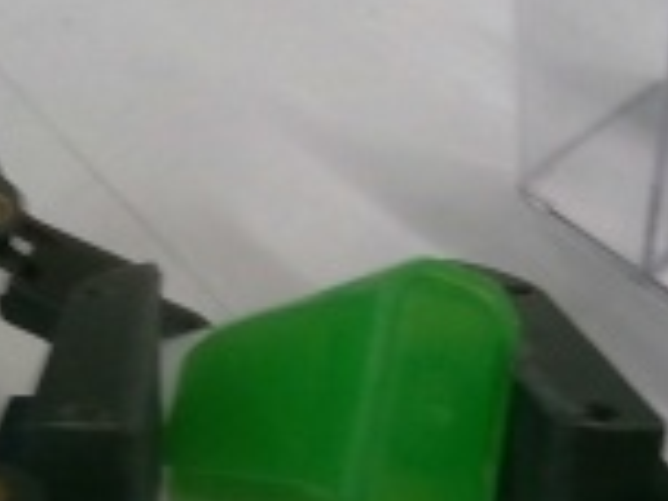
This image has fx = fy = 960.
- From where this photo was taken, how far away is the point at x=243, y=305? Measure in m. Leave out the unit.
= 0.245
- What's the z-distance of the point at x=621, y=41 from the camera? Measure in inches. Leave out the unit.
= 7.9
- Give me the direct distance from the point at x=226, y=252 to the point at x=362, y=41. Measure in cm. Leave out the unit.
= 9.0
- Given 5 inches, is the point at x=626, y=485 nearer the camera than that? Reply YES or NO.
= YES.
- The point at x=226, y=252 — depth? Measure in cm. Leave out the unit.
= 25.8
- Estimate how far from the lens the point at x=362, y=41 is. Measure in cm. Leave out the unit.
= 30.6
